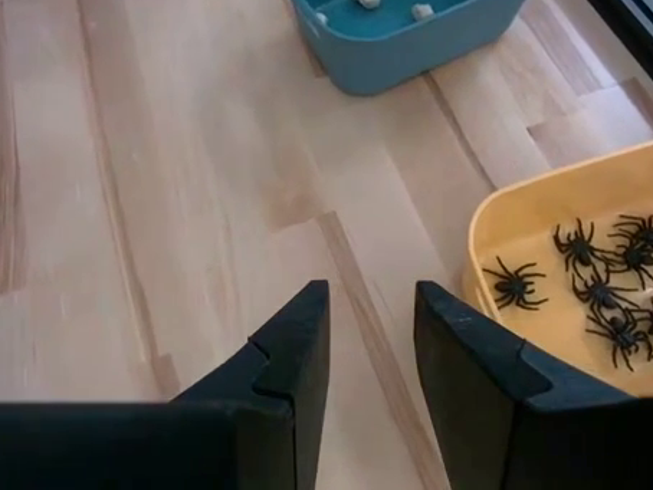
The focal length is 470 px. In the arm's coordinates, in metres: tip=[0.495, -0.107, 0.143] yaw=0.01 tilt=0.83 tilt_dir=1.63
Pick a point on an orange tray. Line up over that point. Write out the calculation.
Orange tray: pixel (627, 283)
Going straight down, the gripper lands at: (374, 391)
Error right in the picture ≈ 0.136 m
Error up in the picture ≈ 0.052 m
Picture right, in the arm's axes = (cos(yaw), sin(yaw)) = (cos(0.01), sin(0.01)) = (1.000, 0.010)
Picture up, in the arm's axes = (-sin(yaw), cos(yaw)) = (-0.010, 1.000)
Move = error right * picture right + error up * picture up = 0.136 * (1.000, 0.010) + 0.052 * (-0.010, 1.000) = (0.135, 0.053) m
New position = tip + move = (0.495, -0.107) + (0.135, 0.053) = (0.630, -0.054) m
Distance to move = sqrt(0.135^2 + 0.053^2) = 0.145 m
Lined up already (within 0.02 m)? 0.145 >= 0.02, so no
